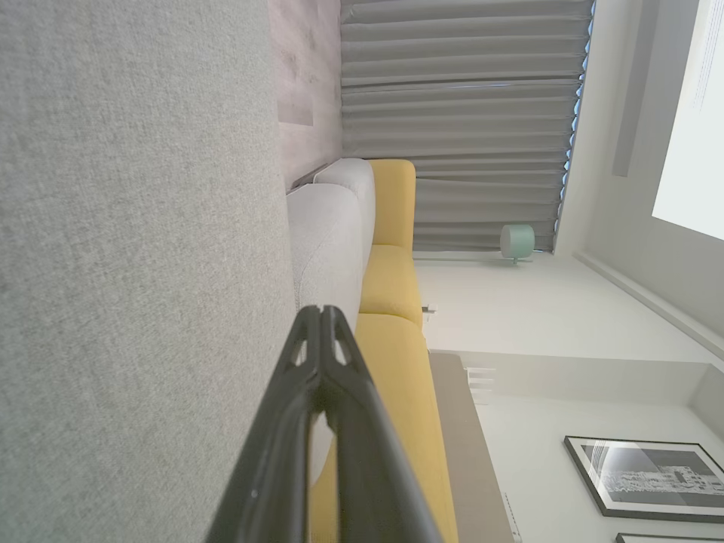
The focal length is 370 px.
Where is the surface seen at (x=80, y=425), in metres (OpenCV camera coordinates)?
(-0.117, 0.064, 0.135)

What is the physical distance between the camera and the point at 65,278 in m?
0.126

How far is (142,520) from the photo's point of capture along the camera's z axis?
171mm

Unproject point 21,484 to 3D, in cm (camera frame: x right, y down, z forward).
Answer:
(-12.0, 7.6, 10.9)

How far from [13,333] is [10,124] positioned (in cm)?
7.0

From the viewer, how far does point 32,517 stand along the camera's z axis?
11.2 cm

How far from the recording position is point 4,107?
104 mm

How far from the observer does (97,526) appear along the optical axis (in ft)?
0.467

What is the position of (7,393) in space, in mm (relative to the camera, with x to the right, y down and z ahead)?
(-120, 41, 106)

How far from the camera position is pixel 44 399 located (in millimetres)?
120

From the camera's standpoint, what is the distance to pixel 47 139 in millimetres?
119

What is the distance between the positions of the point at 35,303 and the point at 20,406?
0.037 m

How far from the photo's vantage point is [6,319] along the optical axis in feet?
0.351

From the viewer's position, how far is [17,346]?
111mm

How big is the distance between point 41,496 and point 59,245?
95 millimetres
